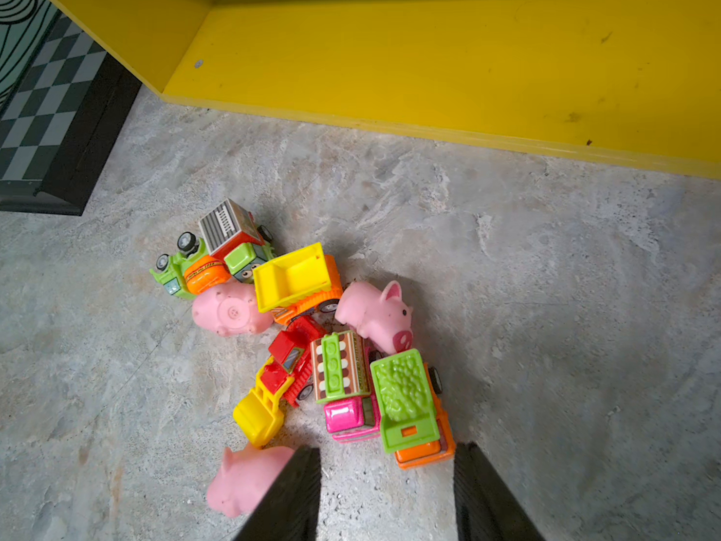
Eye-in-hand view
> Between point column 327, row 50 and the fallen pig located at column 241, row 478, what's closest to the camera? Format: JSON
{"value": "fallen pig located at column 241, row 478"}
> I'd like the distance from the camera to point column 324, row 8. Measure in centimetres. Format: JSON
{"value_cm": 27.6}
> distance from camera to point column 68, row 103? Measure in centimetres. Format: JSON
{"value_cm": 33.6}
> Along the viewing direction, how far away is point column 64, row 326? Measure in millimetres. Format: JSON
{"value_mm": 288}
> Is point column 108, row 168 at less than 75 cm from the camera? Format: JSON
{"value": true}
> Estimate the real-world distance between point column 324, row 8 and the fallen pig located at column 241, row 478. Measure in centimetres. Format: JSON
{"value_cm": 32.1}
